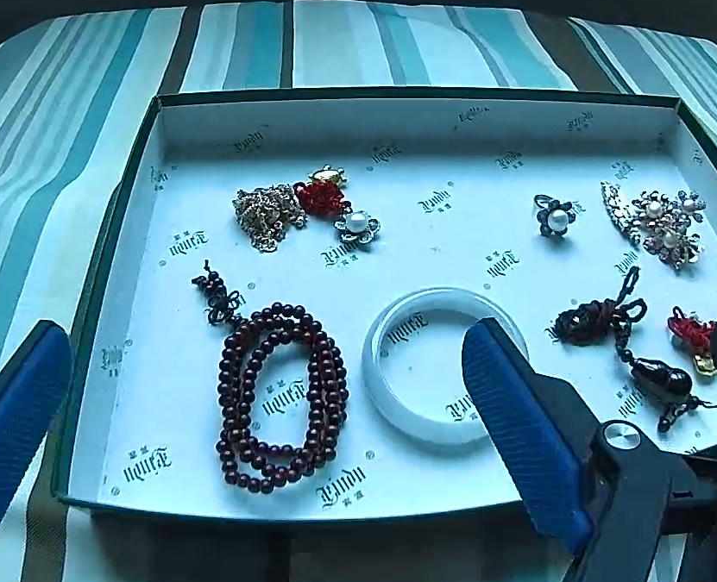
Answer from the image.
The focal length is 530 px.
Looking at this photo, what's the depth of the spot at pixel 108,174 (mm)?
283 millimetres
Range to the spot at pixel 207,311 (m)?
0.225 metres
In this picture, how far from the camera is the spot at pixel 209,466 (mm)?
187 millimetres
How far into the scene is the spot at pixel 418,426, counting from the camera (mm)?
197 millimetres
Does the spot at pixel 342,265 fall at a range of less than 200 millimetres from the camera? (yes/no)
no
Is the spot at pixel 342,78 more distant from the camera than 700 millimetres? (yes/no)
no
